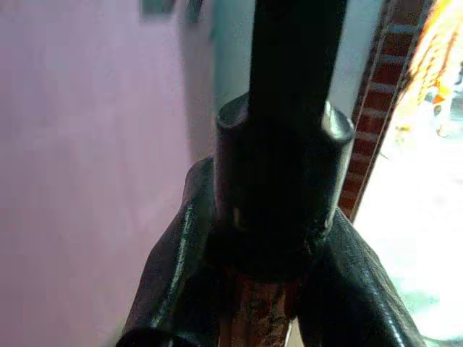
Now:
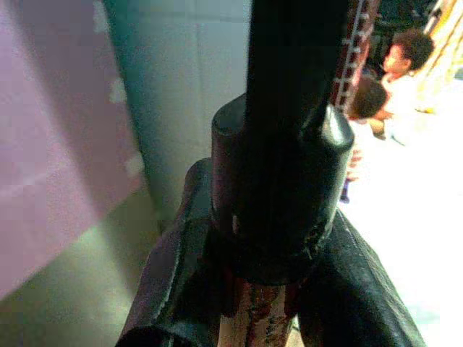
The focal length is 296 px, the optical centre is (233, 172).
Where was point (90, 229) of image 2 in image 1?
hidden
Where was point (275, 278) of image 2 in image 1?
on the gripper
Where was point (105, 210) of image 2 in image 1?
hidden
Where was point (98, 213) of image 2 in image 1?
hidden
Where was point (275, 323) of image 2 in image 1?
on the gripper
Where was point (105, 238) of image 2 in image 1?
hidden
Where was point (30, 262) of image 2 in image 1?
hidden
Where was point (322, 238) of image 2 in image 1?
on the gripper
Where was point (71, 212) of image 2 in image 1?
hidden
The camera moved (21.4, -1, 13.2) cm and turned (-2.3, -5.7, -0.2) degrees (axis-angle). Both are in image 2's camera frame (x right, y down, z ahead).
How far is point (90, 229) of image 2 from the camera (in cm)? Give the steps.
Same point in image 1: hidden, so can't triangulate
Depth by eye ≈ 47.5 cm
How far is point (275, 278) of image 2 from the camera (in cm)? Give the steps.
Same point in image 1: it moves with the camera, so can't triangulate
Depth by eye ≈ 6.2 cm
